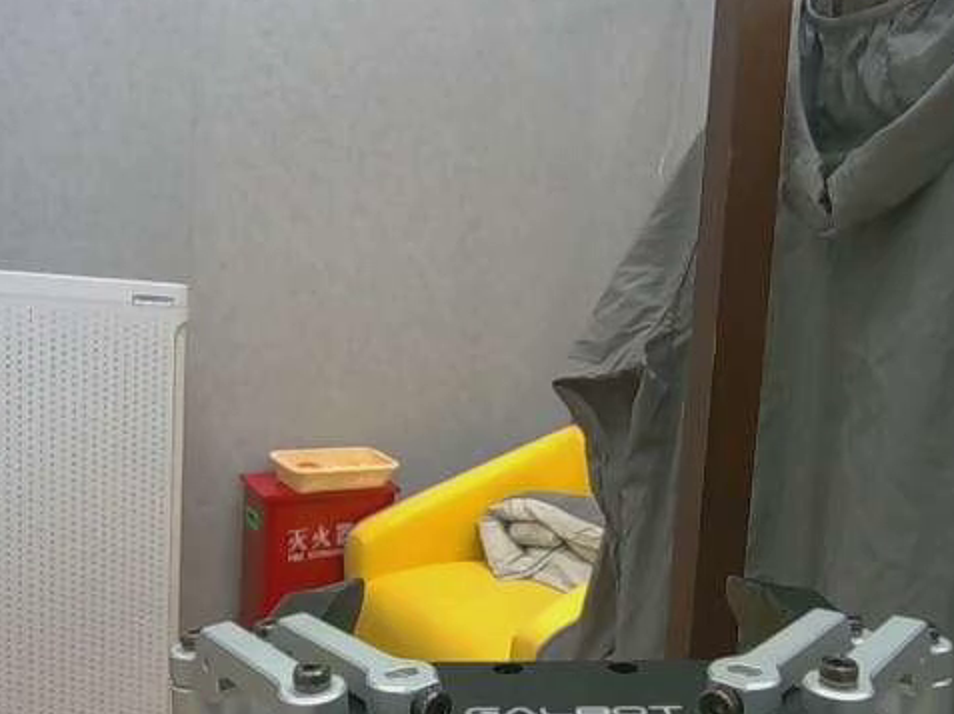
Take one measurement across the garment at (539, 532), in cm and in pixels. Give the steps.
Physical span ~ 20.3 cm
Opposite edges: (533, 579), (545, 495)
Span in the image = sqrt((545 - 533)**2 + (579 - 495)**2) = 85 px
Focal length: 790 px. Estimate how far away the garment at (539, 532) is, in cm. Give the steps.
Distance from the camera = focal length * physical span / span in the image = 790 * 20.3 / 85 = 188.7 cm
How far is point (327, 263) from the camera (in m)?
2.041
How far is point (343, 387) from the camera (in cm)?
211.0
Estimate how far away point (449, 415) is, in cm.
230.1
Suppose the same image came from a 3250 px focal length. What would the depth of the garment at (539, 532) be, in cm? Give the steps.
Distance from the camera = focal length * physical span / span in the image = 3250 * 20.3 / 85 = 776.2 cm
